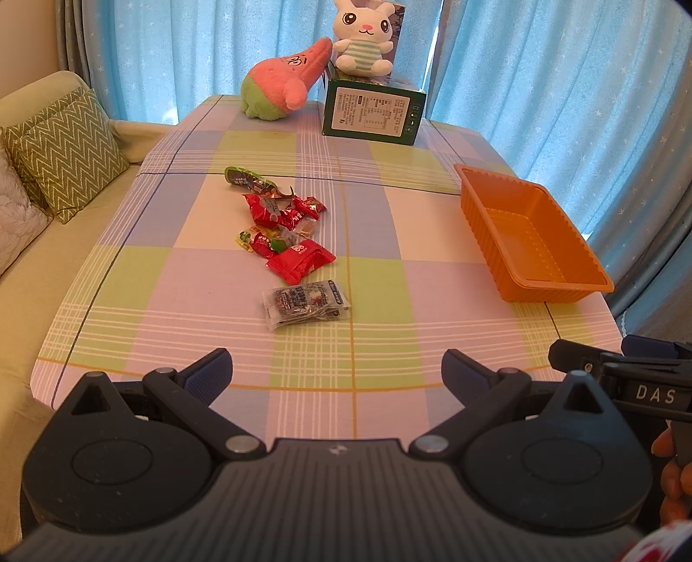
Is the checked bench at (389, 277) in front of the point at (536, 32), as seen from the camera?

Yep

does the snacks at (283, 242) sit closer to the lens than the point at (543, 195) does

Yep

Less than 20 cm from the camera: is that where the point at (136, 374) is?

Nope

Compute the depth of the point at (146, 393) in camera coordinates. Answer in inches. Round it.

Along the camera's viewing axis, the point at (146, 393) is 3 in out.

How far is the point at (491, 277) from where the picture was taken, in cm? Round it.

The depth of the point at (491, 277) is 42 cm.

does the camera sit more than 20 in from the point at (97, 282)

Nope

